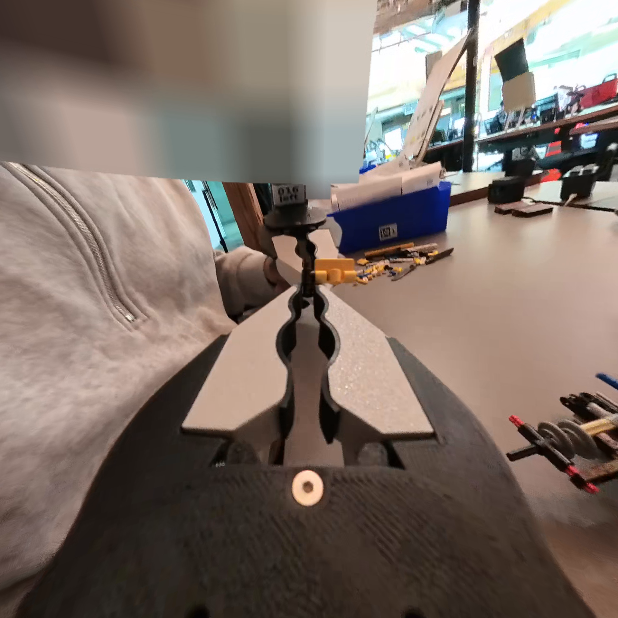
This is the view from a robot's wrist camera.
Of the spot at (309, 363) and the spot at (137, 313), which lies nearer to the camera? Reply in plain English.
The spot at (137, 313), by the look of it.
Check the photo: how much farther is the spot at (437, 185) than the spot at (445, 446)? Reply in plain English.
Roughly 48.7 centimetres farther from the camera.
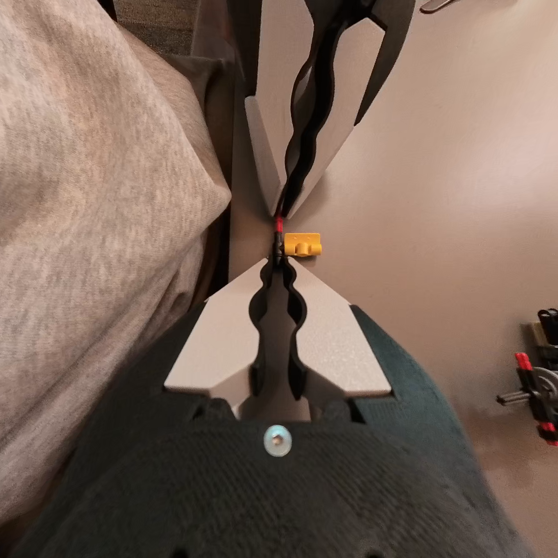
Of the spot at (313, 196) and the spot at (246, 102), which lies nearer to the camera? Reply in plain English.
The spot at (246, 102), by the look of it.
Check the photo: how much farther is the spot at (488, 389) than the spot at (168, 509)? Reply in plain English.
Roughly 11.1 centimetres farther from the camera.
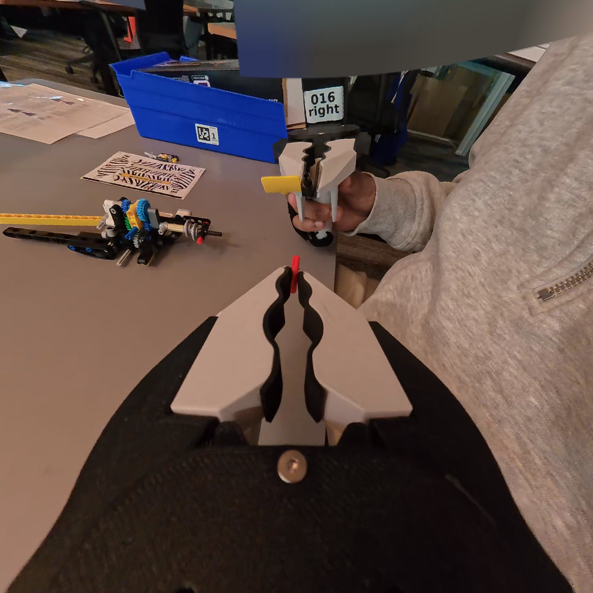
Of the spot at (39, 199) and the spot at (509, 181), which lies nearer to the camera? Reply in plain English.
The spot at (509, 181), by the look of it.
Check the photo: how much farther is the spot at (187, 314) than the spot at (472, 343)? Reply in plain English.
Roughly 7.5 centimetres farther from the camera.
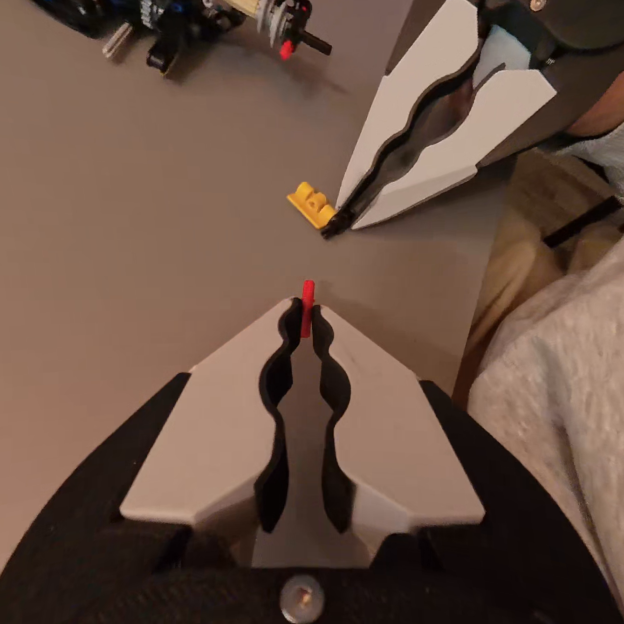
Of the spot at (169, 447) and the spot at (11, 520), which lies nearer to the camera? Reply in plain English.
The spot at (169, 447), by the look of it.
Check the photo: how much farther is the spot at (503, 276) than the spot at (518, 535)? Reply in plain English.
Roughly 19.0 centimetres farther from the camera.
